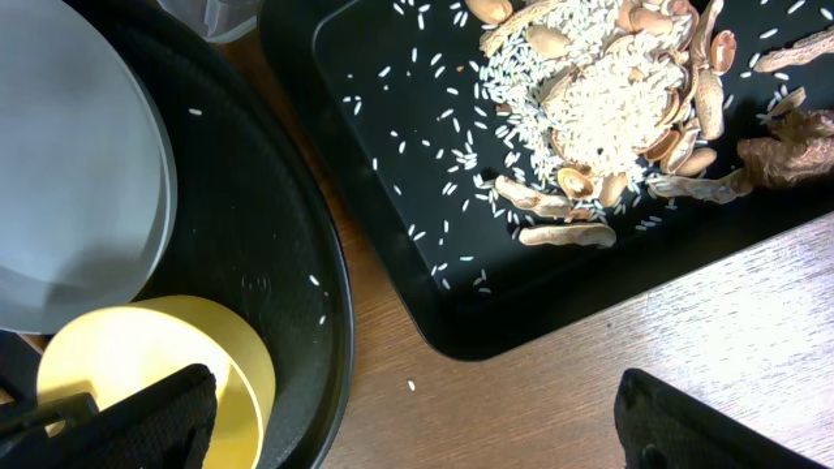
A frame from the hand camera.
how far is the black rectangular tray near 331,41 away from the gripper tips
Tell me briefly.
Around 17.4 centimetres, I'd say.
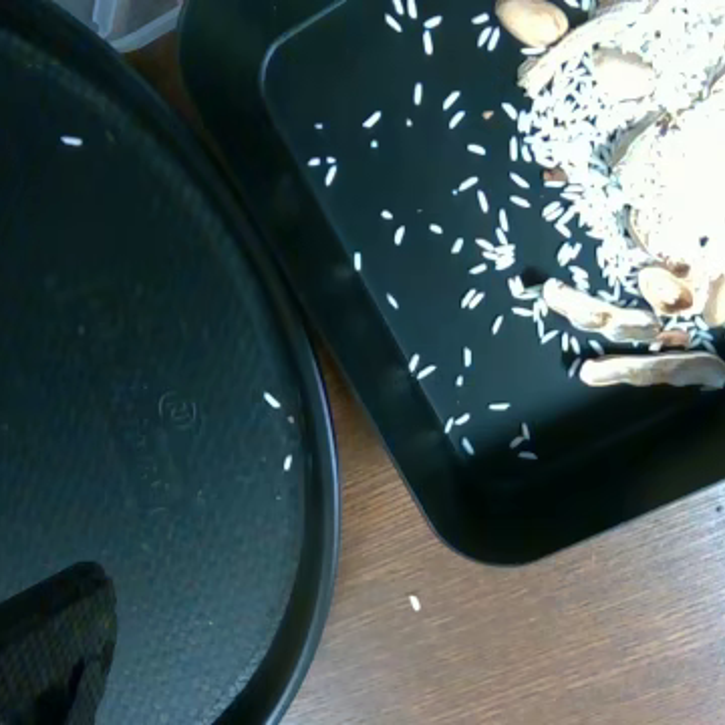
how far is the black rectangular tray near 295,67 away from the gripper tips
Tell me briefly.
Around 17.4 centimetres, I'd say.
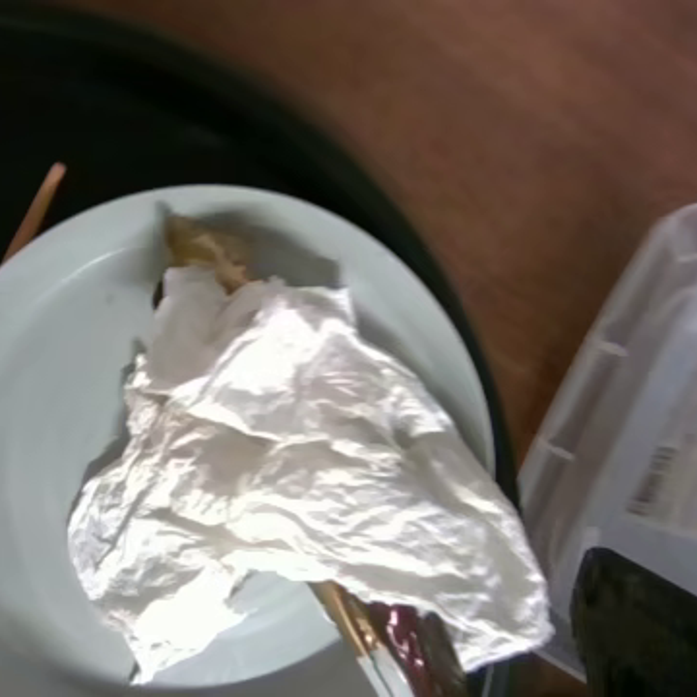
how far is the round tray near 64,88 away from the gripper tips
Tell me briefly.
Around 18.6 centimetres, I'd say.
